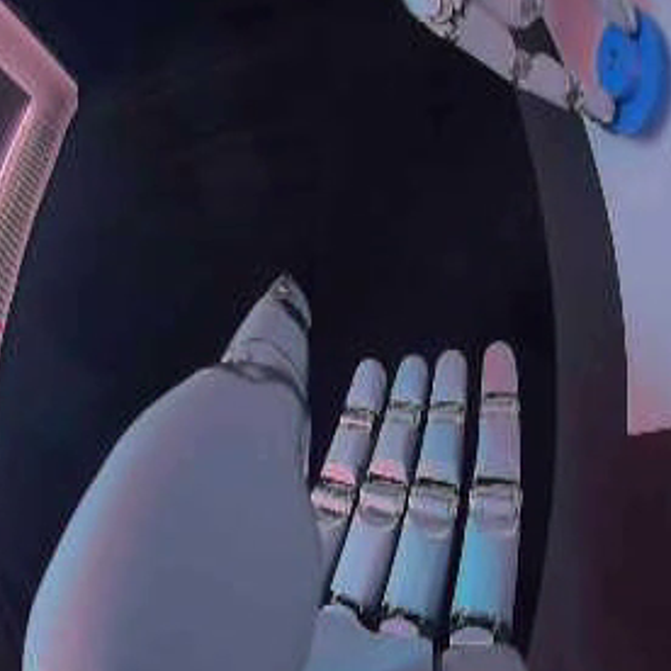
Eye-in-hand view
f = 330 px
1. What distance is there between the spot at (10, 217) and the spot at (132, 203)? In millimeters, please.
It comes to 707 millimeters.
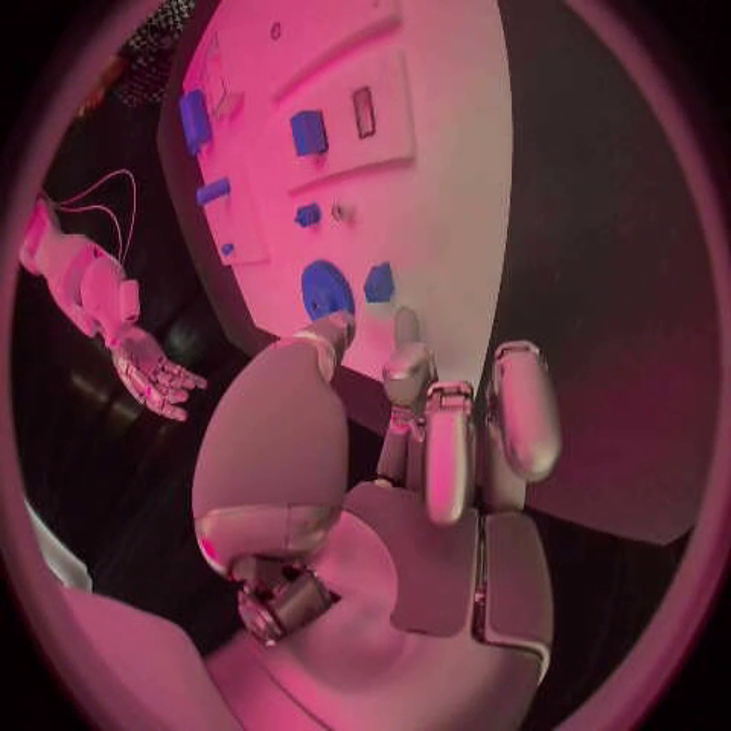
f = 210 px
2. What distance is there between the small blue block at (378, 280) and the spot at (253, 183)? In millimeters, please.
It comes to 160 millimeters.
